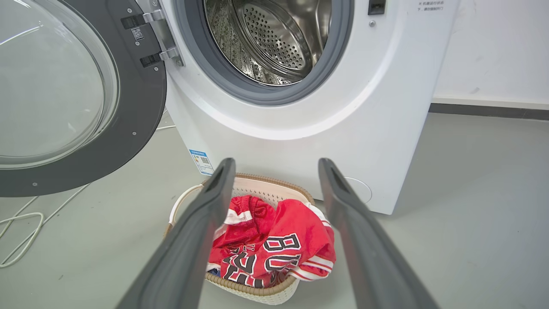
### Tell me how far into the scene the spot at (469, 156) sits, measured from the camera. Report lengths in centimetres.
~67.7 cm.

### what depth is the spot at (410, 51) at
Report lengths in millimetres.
~294 mm.

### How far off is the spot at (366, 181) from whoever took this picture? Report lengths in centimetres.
~48.4 cm.

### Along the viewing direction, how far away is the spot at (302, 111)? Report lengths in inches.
~17.5 in.

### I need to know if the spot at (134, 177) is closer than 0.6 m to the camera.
No.

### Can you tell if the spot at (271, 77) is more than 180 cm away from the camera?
No.

